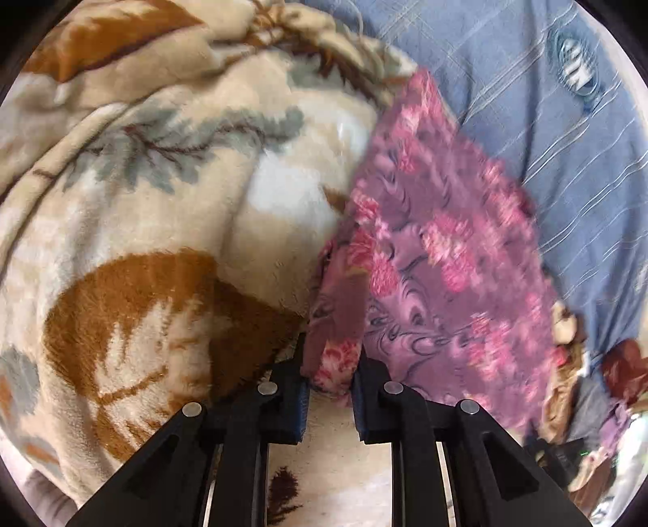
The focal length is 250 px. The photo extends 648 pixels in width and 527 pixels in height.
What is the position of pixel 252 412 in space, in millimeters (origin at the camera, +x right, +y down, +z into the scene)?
(-22, 43, 65)

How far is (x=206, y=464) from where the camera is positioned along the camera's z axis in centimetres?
5.0

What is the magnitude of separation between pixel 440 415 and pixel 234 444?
0.204 ft

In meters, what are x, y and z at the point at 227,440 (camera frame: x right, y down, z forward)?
(-0.026, 0.047, 0.054)

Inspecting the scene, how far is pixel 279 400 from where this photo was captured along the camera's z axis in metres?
0.073

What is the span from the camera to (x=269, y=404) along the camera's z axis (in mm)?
71

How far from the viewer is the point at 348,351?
0.276ft

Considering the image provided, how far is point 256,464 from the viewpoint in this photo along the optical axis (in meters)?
0.049

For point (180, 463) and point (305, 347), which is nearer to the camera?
point (180, 463)

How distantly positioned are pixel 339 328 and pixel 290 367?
0.077 ft

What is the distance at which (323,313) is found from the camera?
3.71 inches

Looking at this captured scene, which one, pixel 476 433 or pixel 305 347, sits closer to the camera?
pixel 476 433

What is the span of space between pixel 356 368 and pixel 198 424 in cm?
5.8

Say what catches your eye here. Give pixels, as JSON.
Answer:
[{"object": "blue checked pillow", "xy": [547, 122]}, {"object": "leaf-patterned blanket", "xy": [161, 203]}, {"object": "purple floral garment", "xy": [446, 260]}]

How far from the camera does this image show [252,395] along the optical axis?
72 mm

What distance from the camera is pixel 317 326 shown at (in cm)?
9.2
